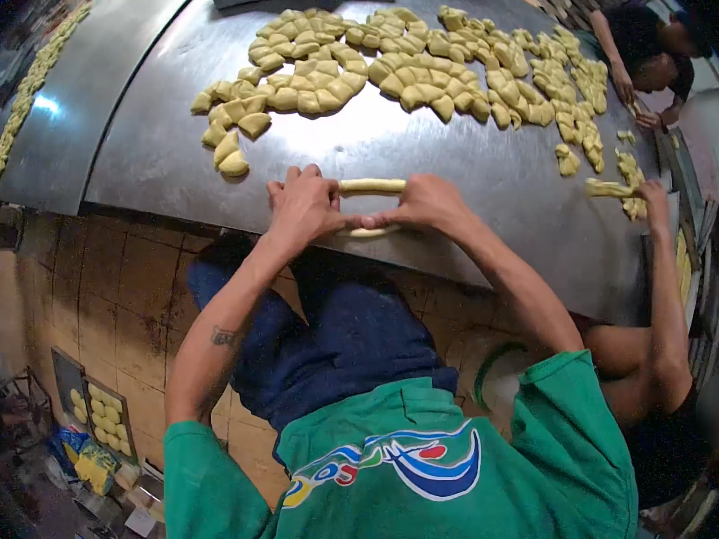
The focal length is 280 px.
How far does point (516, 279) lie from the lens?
11.49 inches

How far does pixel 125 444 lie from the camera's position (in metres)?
1.016

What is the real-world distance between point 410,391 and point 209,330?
292 mm

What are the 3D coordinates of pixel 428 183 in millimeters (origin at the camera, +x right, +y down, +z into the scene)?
(90, -112, 341)

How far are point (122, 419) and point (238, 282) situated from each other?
69.21 inches

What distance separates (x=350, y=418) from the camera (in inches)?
14.76

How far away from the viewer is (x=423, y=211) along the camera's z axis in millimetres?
326

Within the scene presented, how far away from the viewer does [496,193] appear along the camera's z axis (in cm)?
40.9

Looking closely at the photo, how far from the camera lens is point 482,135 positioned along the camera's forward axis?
411 mm

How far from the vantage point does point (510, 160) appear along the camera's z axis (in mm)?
415

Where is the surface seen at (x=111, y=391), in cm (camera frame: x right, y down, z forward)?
(-145.6, 69.7, 99.8)

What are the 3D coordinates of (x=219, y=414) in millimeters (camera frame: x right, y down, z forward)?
(-744, 764, 1186)

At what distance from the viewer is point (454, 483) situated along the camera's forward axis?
189 mm

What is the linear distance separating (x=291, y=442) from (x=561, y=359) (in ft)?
1.340

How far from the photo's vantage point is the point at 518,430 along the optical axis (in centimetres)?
21.9
